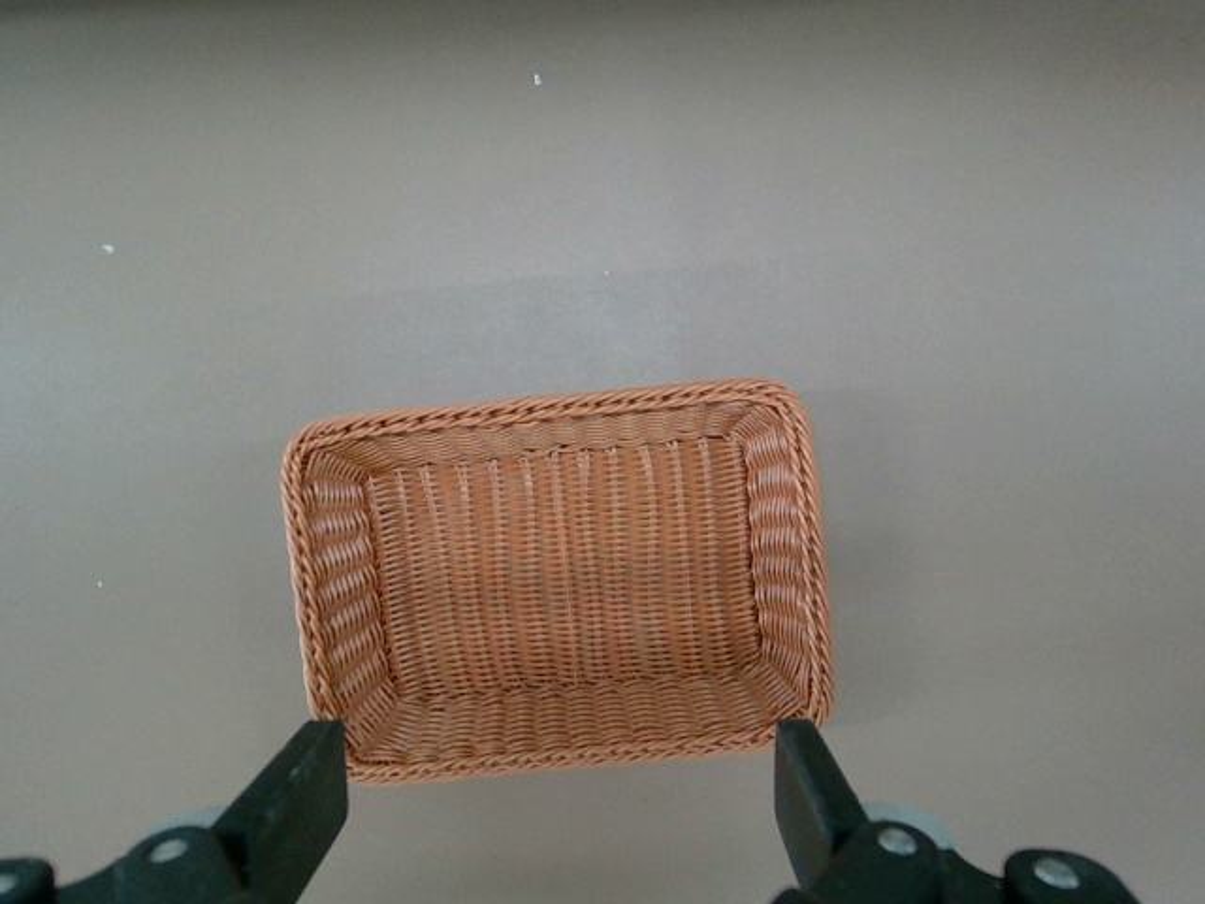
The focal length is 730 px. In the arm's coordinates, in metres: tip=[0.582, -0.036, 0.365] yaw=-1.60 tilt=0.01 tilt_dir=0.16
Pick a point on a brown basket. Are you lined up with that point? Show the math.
Brown basket: pixel (567, 579)
Going straight down, the gripper lands at: (596, 508)
Error right in the image ≈ -0.023 m
Error up in the image ≈ -0.051 m
Image right, in the arm's axes = (cos(yaw), sin(yaw)) = (cos(-1.60), sin(-1.60)) = (-0.029, -1.000)
Image up, in the arm's axes = (-sin(yaw), cos(yaw)) = (1.000, -0.029)
Move = error right × image right + error up × image up = -0.023 × (-0.029, -1.000) + (-0.051) × (1.000, -0.029) = (-0.050, 0.024) m
New position = tip + move = (0.582, -0.036) + (-0.050, 0.024) = (0.532, -0.012) m
Length of the move = √((-0.050)² + 0.024²) = 0.055 m
Lined up (within 0.02 m)? 0.055 ≥ 0.02, so no
